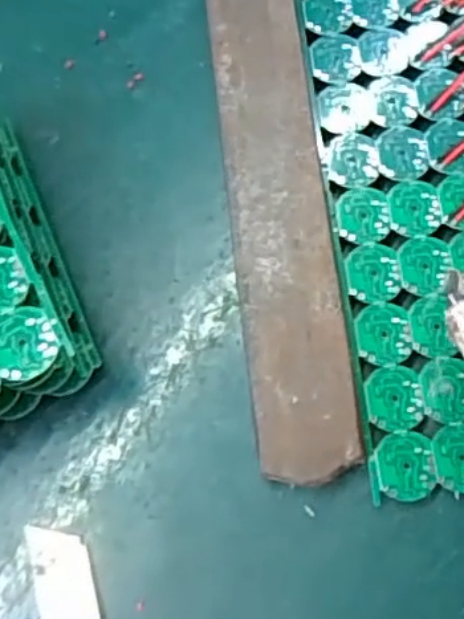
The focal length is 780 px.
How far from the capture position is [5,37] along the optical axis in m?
0.324

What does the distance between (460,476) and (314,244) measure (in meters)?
0.091

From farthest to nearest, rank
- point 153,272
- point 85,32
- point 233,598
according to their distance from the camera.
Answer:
point 85,32, point 153,272, point 233,598

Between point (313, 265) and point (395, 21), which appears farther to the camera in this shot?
point (395, 21)

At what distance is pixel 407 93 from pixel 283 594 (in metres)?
0.182

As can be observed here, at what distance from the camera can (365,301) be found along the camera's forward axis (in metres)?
0.267

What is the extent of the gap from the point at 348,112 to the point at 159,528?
0.161 metres

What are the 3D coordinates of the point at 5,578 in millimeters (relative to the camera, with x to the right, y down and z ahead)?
(-72, 86, 271)

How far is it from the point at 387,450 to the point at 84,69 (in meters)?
0.190

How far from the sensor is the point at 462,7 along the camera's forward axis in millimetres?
289

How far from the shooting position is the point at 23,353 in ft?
0.782

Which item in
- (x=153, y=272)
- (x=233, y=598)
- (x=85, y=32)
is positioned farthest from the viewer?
(x=85, y=32)

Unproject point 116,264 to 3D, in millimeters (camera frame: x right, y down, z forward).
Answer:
(-42, -17, 292)

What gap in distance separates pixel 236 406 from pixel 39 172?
11.9cm

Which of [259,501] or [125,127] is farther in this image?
[125,127]

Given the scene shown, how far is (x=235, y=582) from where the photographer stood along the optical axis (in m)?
0.259

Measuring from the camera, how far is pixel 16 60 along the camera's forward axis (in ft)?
1.054

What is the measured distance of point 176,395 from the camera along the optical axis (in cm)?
27.6

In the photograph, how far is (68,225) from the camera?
29.7cm

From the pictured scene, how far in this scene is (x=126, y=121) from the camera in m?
0.307

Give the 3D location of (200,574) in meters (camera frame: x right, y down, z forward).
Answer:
(-0.009, 0.085, 0.261)

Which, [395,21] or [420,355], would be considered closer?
[420,355]
